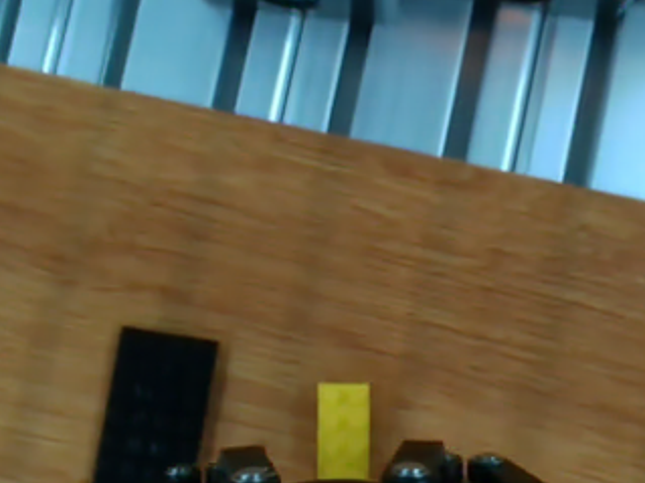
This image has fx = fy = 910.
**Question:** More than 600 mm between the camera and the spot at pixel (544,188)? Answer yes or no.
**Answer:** No

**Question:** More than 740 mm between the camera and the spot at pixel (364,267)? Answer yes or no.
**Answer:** No

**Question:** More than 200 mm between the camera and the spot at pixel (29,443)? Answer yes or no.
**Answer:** Yes

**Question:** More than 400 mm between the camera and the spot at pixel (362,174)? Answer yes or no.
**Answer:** No

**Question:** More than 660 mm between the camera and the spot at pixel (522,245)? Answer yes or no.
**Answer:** No

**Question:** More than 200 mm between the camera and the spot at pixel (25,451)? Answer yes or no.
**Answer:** Yes

